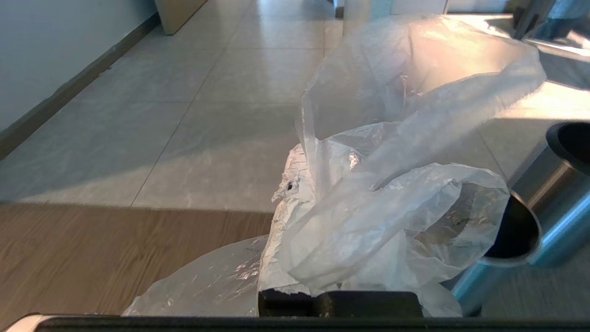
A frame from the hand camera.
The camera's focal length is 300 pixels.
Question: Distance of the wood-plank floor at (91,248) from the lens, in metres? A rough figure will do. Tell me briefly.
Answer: About 0.82 m from the camera.

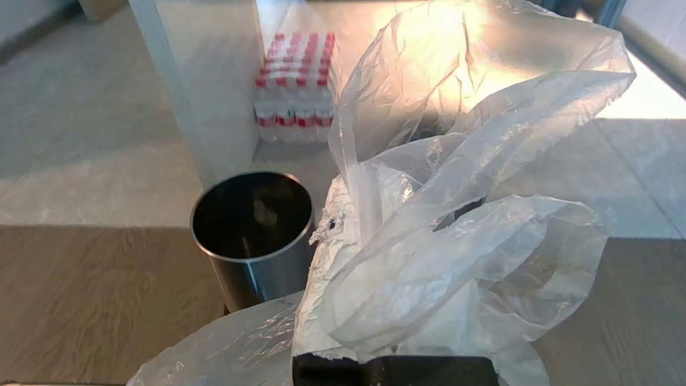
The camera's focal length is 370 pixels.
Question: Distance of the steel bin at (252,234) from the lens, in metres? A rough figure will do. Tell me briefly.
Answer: About 0.73 m from the camera.

